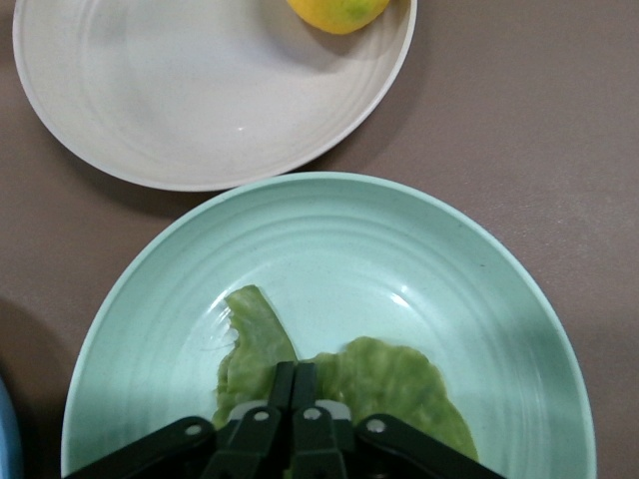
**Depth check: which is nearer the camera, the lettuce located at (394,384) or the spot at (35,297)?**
the lettuce located at (394,384)

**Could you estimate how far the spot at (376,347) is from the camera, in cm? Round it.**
16 centimetres

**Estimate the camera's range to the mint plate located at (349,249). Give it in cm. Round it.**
17 centimetres

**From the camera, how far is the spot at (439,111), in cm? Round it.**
19 centimetres

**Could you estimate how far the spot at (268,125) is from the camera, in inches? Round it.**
8 inches

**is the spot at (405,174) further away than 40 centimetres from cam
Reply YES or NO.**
NO

